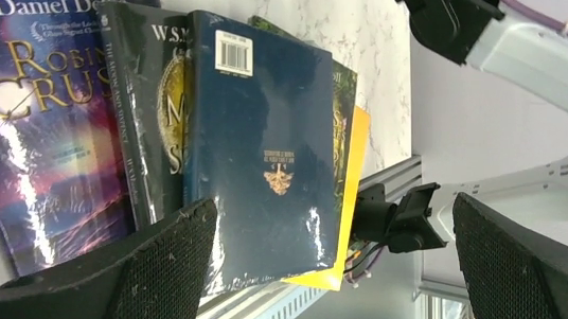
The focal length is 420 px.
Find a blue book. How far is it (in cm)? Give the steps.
Position in the image: (259, 156)
Endpoints: (255, 28), (263, 282)
Size in pixels = √((263 - 255)² + (282 - 28)²) = 254 px
True size ≈ 21.4 cm
Distance = focal length · true size / size in pixels = 420 · 21.4 / 254 = 35.4 cm
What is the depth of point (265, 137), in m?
0.35
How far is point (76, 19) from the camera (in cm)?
27.2
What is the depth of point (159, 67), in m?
0.29
